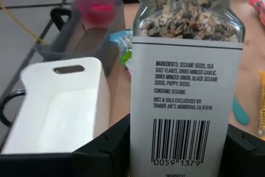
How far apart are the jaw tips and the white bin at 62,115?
0.268 m
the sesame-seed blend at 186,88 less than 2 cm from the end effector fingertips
no
